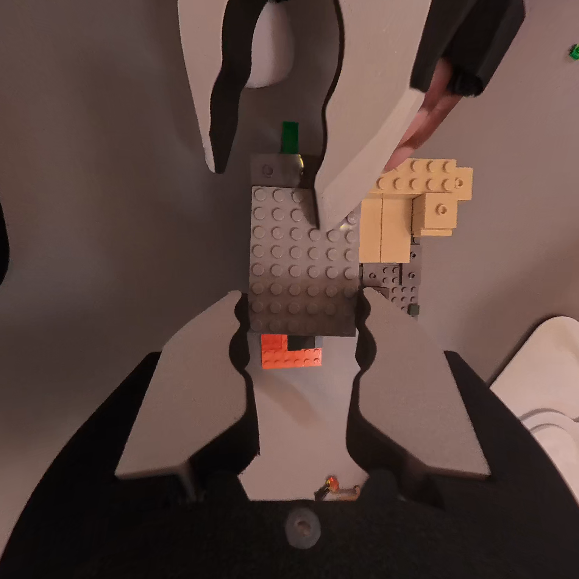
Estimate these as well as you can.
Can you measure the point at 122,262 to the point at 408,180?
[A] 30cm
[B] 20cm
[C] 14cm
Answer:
B
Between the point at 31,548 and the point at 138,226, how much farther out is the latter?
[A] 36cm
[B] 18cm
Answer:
B
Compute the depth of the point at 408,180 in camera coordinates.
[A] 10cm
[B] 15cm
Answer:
B
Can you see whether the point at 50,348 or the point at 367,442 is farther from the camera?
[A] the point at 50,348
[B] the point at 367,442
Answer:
A
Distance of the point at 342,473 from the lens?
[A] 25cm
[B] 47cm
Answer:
A
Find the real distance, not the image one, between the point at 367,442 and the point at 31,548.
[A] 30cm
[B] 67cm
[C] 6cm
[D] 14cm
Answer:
C
